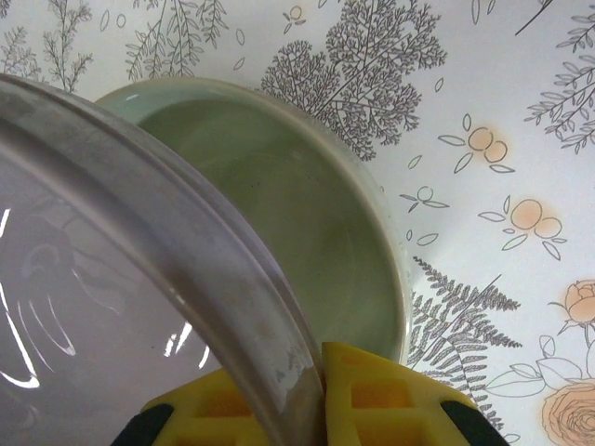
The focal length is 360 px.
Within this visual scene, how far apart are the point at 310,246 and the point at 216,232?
0.381ft

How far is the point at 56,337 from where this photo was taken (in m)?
0.120

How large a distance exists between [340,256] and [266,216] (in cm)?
4.1

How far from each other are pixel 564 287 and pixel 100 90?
257 millimetres

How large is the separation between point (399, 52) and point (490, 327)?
13.0cm

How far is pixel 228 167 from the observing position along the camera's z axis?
0.572 feet

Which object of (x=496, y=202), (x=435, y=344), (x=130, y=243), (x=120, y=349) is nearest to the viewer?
(x=130, y=243)

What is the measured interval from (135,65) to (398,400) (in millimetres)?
208

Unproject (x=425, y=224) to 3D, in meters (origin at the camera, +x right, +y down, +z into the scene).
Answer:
(0.057, 0.001, 0.166)

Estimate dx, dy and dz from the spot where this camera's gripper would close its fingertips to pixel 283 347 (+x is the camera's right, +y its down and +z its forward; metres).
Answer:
(-0.004, -0.014, -0.029)

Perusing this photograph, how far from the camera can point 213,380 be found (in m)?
0.071

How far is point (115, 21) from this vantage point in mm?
195

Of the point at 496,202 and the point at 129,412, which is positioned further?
the point at 496,202

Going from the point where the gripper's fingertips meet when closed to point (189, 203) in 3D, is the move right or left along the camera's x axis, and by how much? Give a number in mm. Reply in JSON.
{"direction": "left", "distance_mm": 20}

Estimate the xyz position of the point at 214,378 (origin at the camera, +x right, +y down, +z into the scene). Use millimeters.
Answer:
(-17, 31, 71)

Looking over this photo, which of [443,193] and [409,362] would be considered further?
[409,362]

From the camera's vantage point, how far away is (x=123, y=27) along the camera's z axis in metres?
0.194

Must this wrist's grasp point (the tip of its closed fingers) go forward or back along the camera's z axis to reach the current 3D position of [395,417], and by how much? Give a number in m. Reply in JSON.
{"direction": "back", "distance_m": 0.035}

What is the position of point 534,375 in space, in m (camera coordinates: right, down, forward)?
(0.107, 0.070, 0.164)

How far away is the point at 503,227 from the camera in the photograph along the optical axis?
155 mm

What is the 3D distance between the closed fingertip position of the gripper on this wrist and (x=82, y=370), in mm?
82

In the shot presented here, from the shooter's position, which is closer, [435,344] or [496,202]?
[496,202]

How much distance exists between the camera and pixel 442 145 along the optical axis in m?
0.156

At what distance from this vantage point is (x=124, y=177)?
5.6cm

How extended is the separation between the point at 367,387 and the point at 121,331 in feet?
0.270

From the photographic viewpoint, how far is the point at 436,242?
0.544 feet

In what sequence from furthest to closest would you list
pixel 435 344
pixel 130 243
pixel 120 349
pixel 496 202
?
1. pixel 435 344
2. pixel 496 202
3. pixel 120 349
4. pixel 130 243
